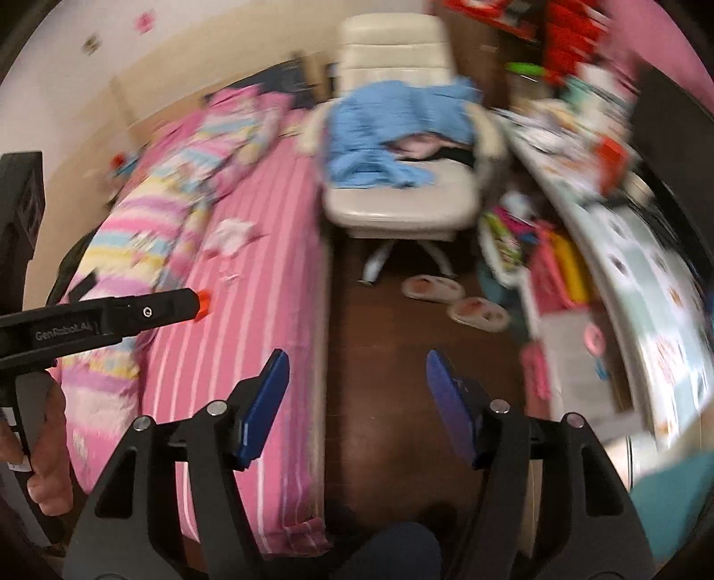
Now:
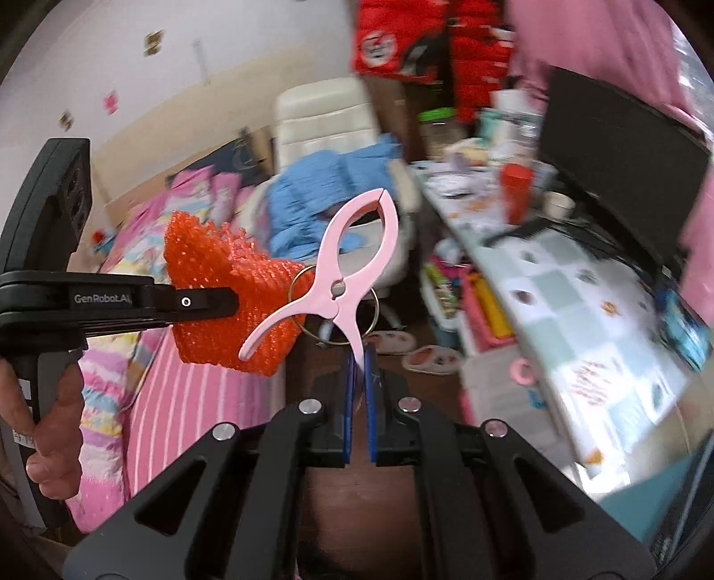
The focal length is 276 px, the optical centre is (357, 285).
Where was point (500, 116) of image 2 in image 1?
[588, 88]
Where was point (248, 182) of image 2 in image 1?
[299, 105]
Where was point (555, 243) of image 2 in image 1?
[634, 223]
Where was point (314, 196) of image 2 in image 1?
[384, 124]
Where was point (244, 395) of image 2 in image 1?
[294, 333]
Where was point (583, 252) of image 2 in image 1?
[655, 239]
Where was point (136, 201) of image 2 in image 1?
[165, 122]
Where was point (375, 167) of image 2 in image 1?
[450, 106]
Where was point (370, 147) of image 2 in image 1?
[445, 86]
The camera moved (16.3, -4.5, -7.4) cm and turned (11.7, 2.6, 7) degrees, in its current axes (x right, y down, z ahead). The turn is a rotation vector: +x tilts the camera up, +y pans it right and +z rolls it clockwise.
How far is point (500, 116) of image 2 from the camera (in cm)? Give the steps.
In image 1: (588, 88)
Lens distortion: too large to triangulate
Estimated depth ≈ 63.2 cm
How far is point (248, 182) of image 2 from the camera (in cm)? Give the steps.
In image 1: (299, 105)
Lens distortion: too large to triangulate
Estimated depth ≈ 139.5 cm
